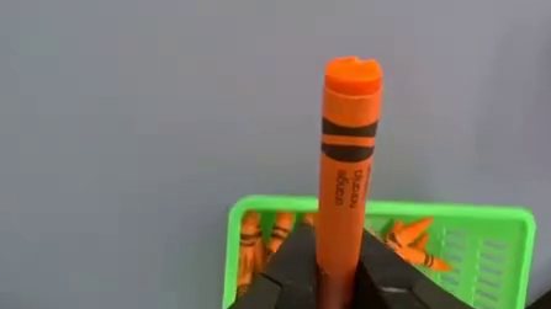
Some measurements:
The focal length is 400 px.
distance camera to the green tray at (481, 259) - 21.1 centimetres
the orange crayon at (346, 168) camera range - 6.4 centimetres
depth reading for the surface at (158, 116) - 19.9 centimetres
more distant: the surface at (260, 144) or the surface at (366, 273) - the surface at (260, 144)
further back: the surface at (96, 90) or the surface at (287, 266) - the surface at (96, 90)
